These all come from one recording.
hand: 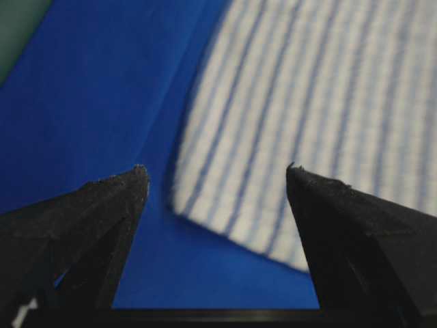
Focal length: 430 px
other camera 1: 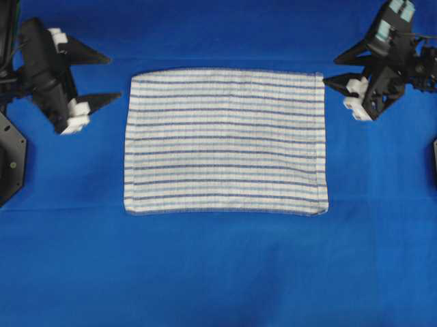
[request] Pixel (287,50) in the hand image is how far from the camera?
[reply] ~12.0 inches.
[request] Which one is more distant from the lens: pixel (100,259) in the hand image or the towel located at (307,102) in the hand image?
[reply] The towel located at (307,102) in the hand image.
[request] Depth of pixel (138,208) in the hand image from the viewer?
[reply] ~6.1 inches.
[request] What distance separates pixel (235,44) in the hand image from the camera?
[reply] ~12.4 inches.
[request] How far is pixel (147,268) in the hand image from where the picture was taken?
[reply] ~10.8 inches.
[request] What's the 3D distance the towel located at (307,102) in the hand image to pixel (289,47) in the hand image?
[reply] ~1.7 inches.
